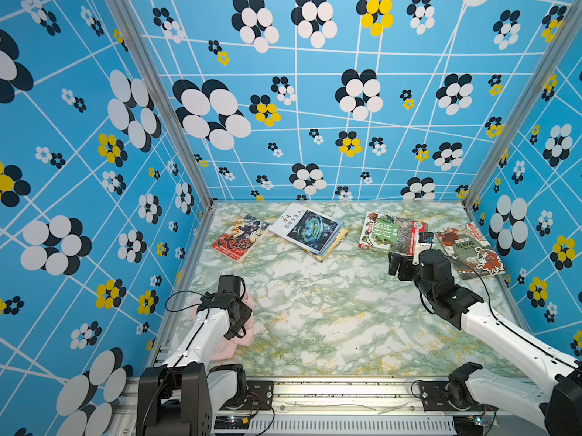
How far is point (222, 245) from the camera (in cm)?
106.0
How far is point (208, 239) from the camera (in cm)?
110.0
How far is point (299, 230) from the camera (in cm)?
110.5
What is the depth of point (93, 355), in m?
0.660
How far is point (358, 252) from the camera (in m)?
1.054
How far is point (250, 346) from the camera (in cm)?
83.7
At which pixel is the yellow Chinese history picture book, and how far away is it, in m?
(320, 257), 1.028 m
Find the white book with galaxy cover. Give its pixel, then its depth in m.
(314, 231), 1.101 m
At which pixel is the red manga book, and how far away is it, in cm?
(242, 236), 108.5 cm
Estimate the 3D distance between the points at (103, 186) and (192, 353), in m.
0.501
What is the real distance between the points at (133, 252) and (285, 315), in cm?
49.3
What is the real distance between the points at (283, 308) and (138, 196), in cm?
56.5
